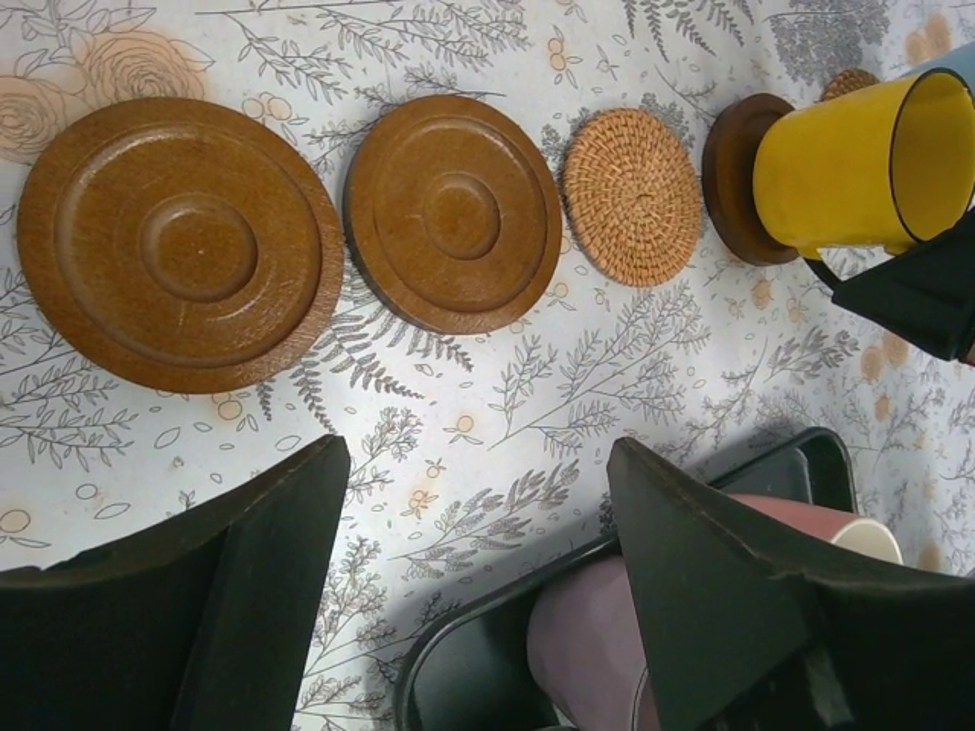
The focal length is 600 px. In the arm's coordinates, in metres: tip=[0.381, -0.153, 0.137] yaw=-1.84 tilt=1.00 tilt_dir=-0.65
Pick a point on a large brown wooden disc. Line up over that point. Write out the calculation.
Large brown wooden disc: pixel (180, 235)
Going straight down, the gripper lands at: (336, 420)
Offset right in the picture ~ -0.061 m
Offset up in the picture ~ 0.072 m
Picture right, in the arm's axes = (cos(yaw), sin(yaw)) = (cos(-1.84), sin(-1.84)) = (-0.266, -0.964)
Picture up, in the arm's axes = (-sin(yaw), cos(yaw)) = (0.964, -0.266)
Move = offset right * picture right + offset up * picture up = -0.061 * (-0.266, -0.964) + 0.072 * (0.964, -0.266) = (0.086, 0.040) m
New position = tip + move = (0.381, -0.153) + (0.086, 0.040) = (0.467, -0.113) m
Distance to move = sqrt(0.086**2 + 0.040**2) = 0.095 m
Lined up before the move (within 0.02 m)? 0.095 >= 0.02, so no
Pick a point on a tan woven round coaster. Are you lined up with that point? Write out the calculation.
Tan woven round coaster: pixel (631, 181)
Going straight down, the gripper lands at: (336, 420)
Offset right in the picture ~ 0.159 m
Offset up in the picture ~ 0.129 m
Picture right, in the arm's axes = (cos(yaw), sin(yaw)) = (cos(-1.84), sin(-1.84)) = (-0.266, -0.964)
Picture up, in the arm's axes = (-sin(yaw), cos(yaw)) = (0.964, -0.266)
Move = offset right * picture right + offset up * picture up = 0.159 * (-0.266, -0.964) + 0.129 * (0.964, -0.266) = (0.082, -0.188) m
New position = tip + move = (0.381, -0.153) + (0.082, -0.188) = (0.463, -0.341) m
Distance to move = sqrt(0.082**2 + (-0.188)**2) = 0.205 m
Lined up (within 0.02 m)? 0.205 >= 0.02, so no
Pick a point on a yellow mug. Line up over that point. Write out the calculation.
Yellow mug: pixel (872, 166)
Going straight down, the gripper lands at: (336, 420)
Offset right in the picture ~ 0.239 m
Offset up in the picture ~ 0.126 m
Picture right, in the arm's axes = (cos(yaw), sin(yaw)) = (cos(-1.84), sin(-1.84)) = (-0.266, -0.964)
Picture up, in the arm's axes = (-sin(yaw), cos(yaw)) = (0.964, -0.266)
Move = offset right * picture right + offset up * picture up = 0.239 * (-0.266, -0.964) + 0.126 * (0.964, -0.266) = (0.058, -0.264) m
New position = tip + move = (0.381, -0.153) + (0.058, -0.264) = (0.439, -0.417) m
Distance to move = sqrt(0.058**2 + (-0.264)**2) = 0.270 m
Lined up before the move (within 0.02 m)? 0.270 >= 0.02, so no
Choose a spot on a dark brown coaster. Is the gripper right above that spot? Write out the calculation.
Dark brown coaster: pixel (736, 136)
Going straight down, the gripper lands at: (336, 420)
Offset right in the picture ~ 0.240 m
Offset up in the picture ~ 0.170 m
Picture right, in the arm's axes = (cos(yaw), sin(yaw)) = (cos(-1.84), sin(-1.84)) = (-0.266, -0.964)
Picture up, in the arm's axes = (-sin(yaw), cos(yaw)) = (0.964, -0.266)
Move = offset right * picture right + offset up * picture up = 0.240 * (-0.266, -0.964) + 0.170 * (0.964, -0.266) = (0.100, -0.277) m
New position = tip + move = (0.381, -0.153) + (0.100, -0.277) = (0.481, -0.430) m
Distance to move = sqrt(0.100**2 + (-0.277)**2) = 0.294 m
Lined up (within 0.02 m)? 0.294 >= 0.02, so no
